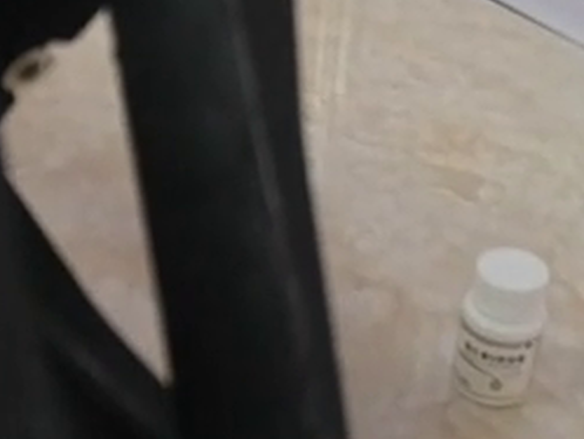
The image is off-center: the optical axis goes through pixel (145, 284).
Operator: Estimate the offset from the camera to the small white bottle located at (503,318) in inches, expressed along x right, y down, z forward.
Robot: [5.5, 0.5, 17.9]
